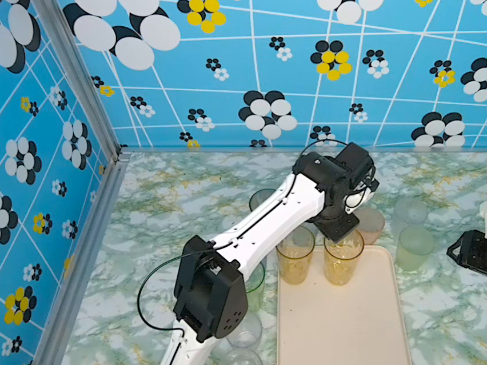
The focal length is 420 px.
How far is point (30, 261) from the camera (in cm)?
89.2
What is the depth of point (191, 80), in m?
1.099
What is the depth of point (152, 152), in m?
1.248
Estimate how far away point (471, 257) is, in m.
0.737
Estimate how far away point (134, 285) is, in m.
0.964
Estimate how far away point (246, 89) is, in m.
1.120
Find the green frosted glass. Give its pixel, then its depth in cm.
(410, 257), 99.2 cm
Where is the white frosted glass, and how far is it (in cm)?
(409, 211), 103.1 cm
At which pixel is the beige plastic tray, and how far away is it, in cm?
(340, 354), 84.9 cm
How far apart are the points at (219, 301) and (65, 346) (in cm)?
54.8
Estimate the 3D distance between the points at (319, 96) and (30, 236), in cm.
76.2
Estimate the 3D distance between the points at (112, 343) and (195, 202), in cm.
39.1
